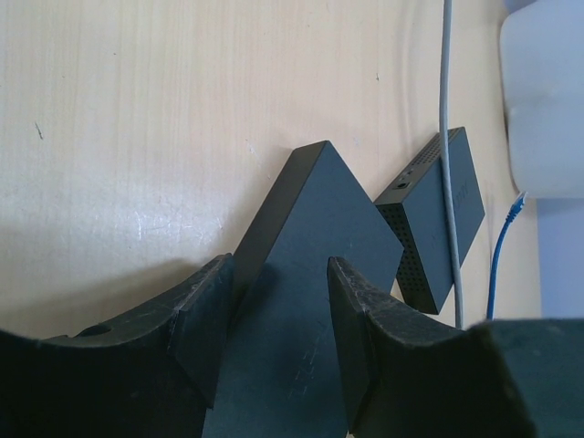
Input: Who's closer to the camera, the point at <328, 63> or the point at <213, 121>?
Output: The point at <213, 121>
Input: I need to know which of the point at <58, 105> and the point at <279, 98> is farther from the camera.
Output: The point at <279, 98>
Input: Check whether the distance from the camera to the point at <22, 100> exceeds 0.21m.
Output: No
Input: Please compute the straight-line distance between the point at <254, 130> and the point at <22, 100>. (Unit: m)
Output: 0.095m
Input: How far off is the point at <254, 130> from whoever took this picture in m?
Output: 0.180m
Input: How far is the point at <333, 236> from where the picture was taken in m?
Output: 0.183m
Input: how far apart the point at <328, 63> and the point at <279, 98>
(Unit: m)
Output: 0.056m
